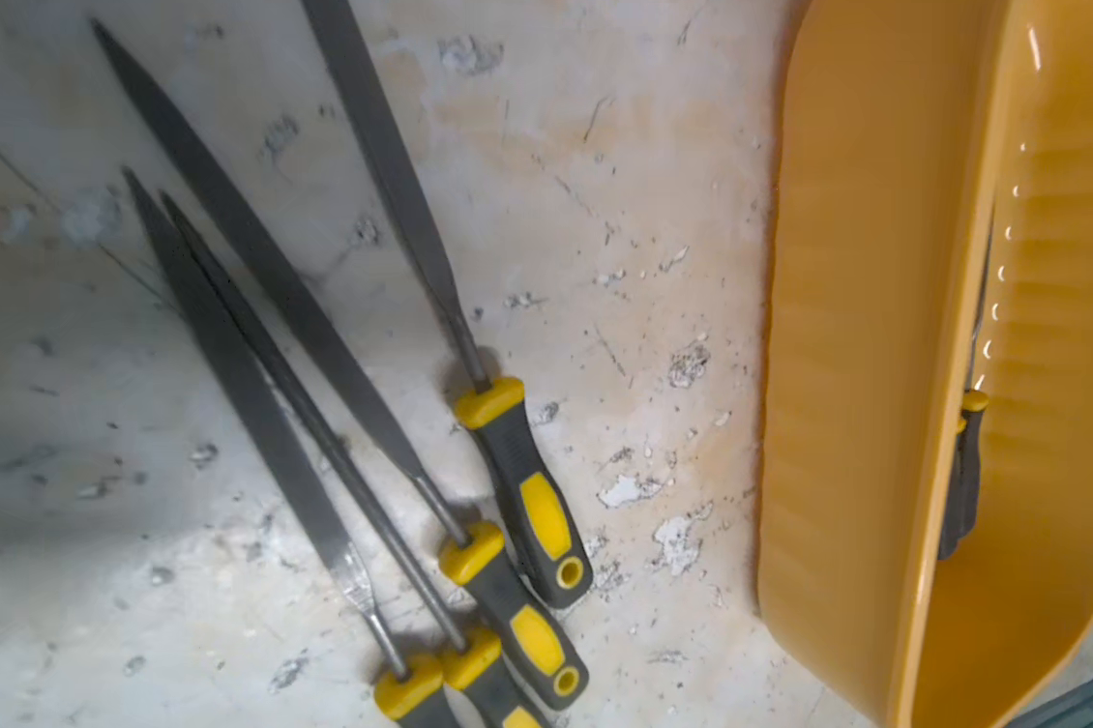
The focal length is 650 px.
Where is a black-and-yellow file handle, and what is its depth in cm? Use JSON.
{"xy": [538, 514], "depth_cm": 16.0}
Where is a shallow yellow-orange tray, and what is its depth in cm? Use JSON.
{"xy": [930, 96], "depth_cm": 14.7}
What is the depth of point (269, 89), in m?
0.12
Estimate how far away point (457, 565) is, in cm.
15.7
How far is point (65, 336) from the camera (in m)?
0.11
